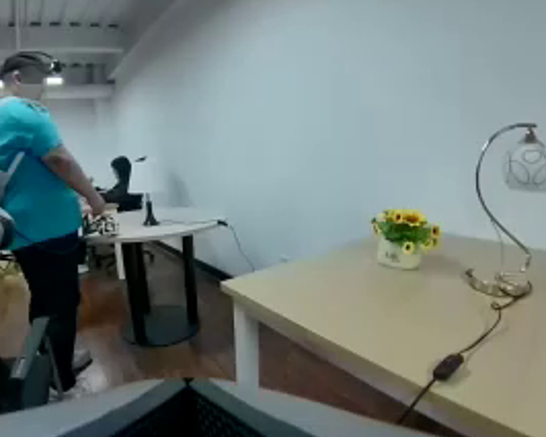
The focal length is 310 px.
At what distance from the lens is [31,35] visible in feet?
7.907

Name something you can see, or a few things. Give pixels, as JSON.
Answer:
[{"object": "lamp", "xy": [522, 171]}]

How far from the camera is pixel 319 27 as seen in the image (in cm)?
151.5

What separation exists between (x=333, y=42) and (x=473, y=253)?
115.8cm

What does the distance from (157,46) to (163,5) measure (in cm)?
53.1

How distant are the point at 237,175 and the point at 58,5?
2.553 meters

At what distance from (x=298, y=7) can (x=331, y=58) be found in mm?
388

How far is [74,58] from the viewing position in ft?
11.561

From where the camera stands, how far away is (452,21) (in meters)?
1.069

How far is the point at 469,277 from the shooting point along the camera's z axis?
0.785 metres

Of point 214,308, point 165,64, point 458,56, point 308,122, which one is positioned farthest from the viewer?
point 165,64

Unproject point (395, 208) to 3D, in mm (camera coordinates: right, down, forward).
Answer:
(557, -48, 1418)

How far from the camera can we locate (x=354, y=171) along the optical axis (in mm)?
1551

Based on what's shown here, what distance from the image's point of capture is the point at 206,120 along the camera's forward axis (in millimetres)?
2395

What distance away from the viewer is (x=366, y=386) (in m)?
1.346

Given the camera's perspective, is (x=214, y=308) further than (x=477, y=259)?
Yes

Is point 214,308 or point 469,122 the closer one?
point 469,122

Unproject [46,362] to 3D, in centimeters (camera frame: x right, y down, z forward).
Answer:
(-70.8, 47.1, 75.7)
